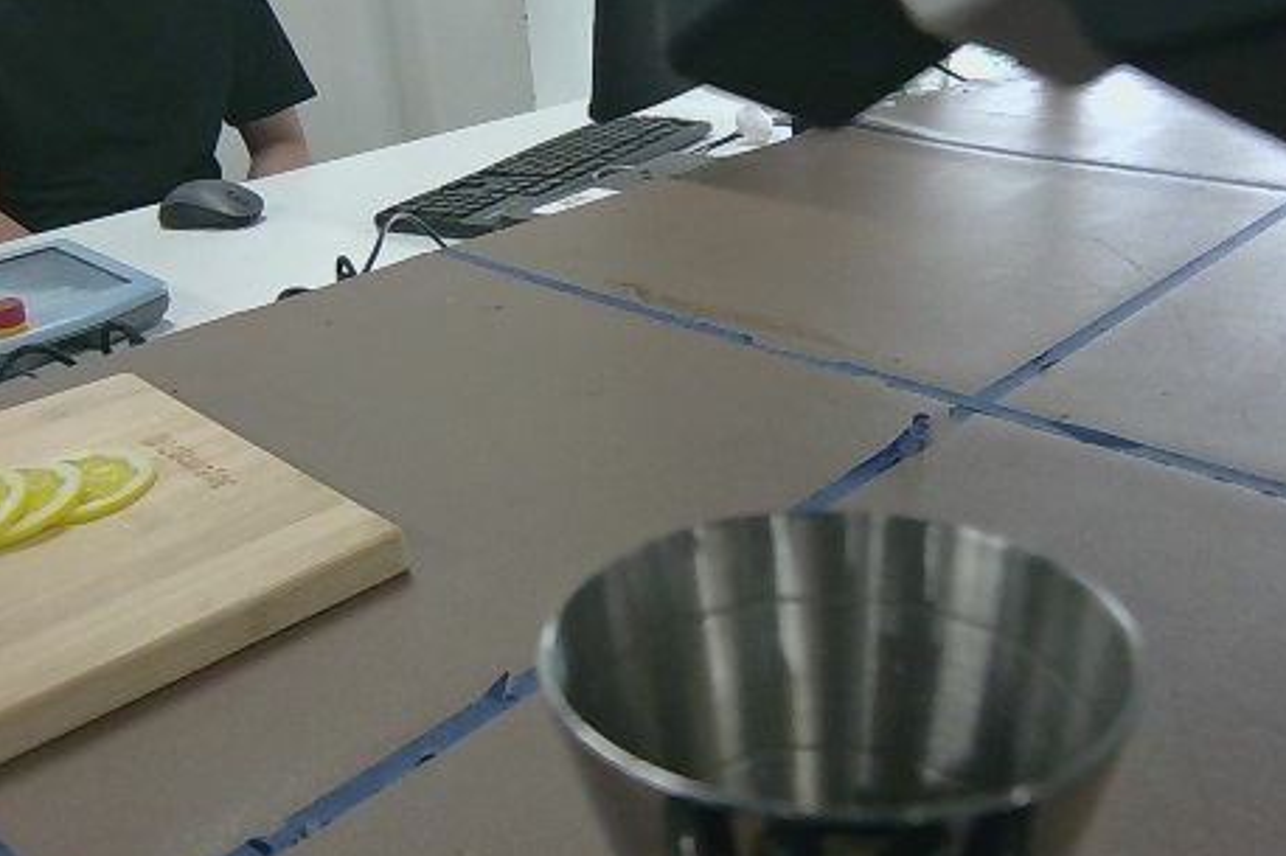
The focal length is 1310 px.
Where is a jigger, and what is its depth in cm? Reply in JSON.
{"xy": [849, 728], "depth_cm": 16.3}
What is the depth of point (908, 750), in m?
0.16
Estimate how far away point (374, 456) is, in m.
0.56
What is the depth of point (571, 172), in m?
1.34
